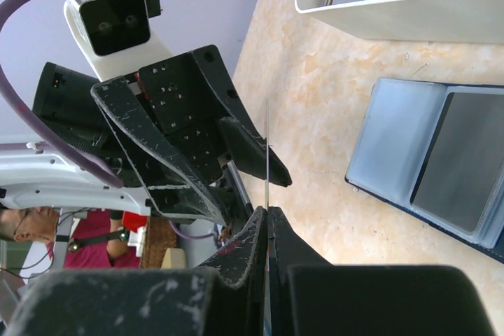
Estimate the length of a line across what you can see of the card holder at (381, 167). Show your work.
Actual size ≈ 9.8 cm
Edge pixels: (426, 221), (487, 85)
Size in the image = √((487 - 426)² + (221 - 85)²) = 149 px
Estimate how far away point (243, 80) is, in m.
0.64
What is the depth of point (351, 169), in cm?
28.7
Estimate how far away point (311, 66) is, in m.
0.41
